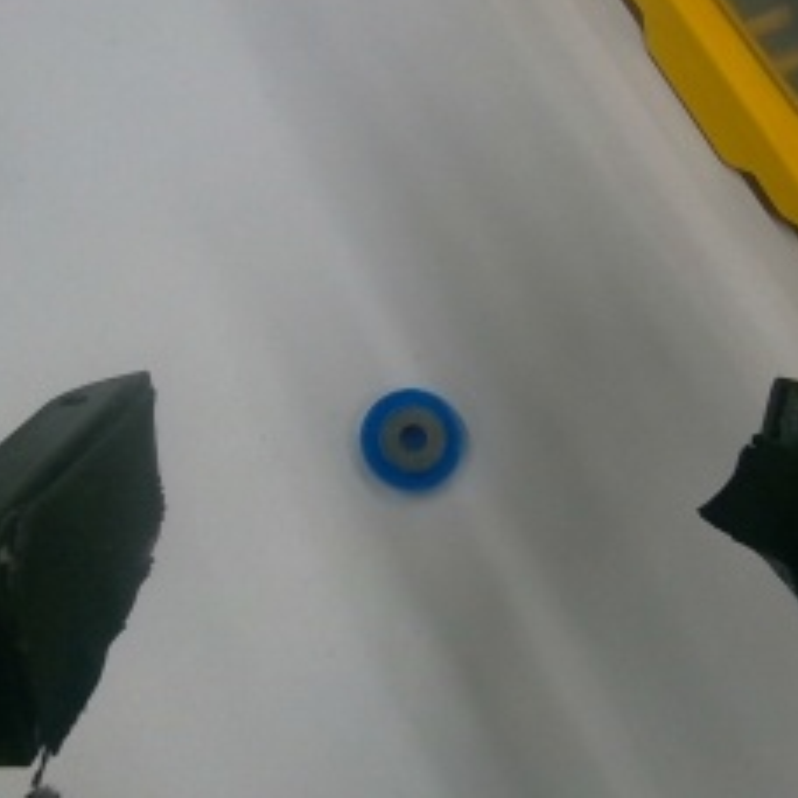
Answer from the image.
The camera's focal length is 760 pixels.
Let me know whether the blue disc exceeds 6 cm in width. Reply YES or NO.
NO
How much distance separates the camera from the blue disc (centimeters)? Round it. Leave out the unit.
22
